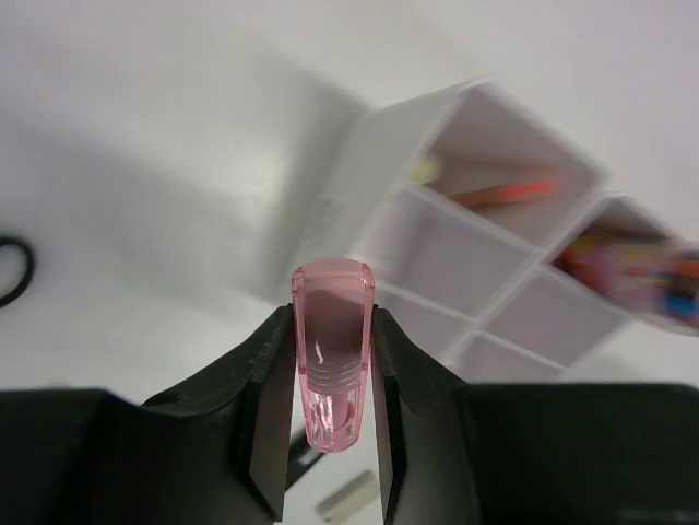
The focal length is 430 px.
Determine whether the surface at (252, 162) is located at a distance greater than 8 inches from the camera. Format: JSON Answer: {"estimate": true}
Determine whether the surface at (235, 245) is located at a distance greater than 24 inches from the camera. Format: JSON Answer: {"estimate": false}
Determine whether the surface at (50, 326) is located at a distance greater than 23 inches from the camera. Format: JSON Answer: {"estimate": false}
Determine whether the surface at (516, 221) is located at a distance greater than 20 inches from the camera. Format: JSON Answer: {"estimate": false}
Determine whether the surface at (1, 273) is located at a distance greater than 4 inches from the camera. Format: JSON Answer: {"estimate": true}
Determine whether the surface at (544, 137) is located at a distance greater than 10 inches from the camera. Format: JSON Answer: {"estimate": false}
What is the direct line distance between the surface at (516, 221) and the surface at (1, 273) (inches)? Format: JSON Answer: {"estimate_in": 11.6}
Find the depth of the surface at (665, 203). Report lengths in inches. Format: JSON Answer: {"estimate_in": 16.7}
